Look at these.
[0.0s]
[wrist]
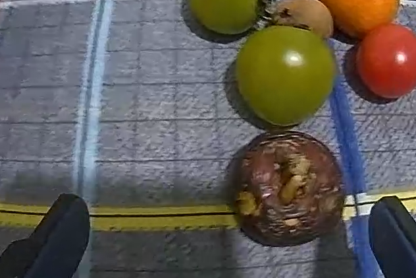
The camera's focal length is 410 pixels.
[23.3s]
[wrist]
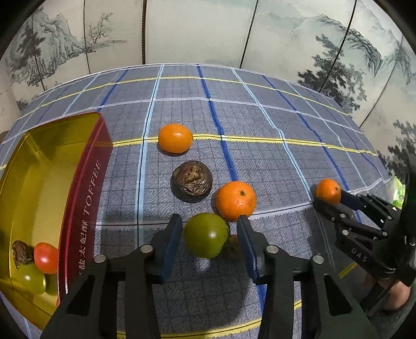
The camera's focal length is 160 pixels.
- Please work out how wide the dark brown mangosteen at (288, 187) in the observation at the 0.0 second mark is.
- 3.7 centimetres
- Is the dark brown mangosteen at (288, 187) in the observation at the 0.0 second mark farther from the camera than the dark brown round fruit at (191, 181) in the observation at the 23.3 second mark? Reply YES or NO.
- NO
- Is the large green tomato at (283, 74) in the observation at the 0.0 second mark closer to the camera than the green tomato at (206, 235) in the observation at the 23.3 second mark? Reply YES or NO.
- NO
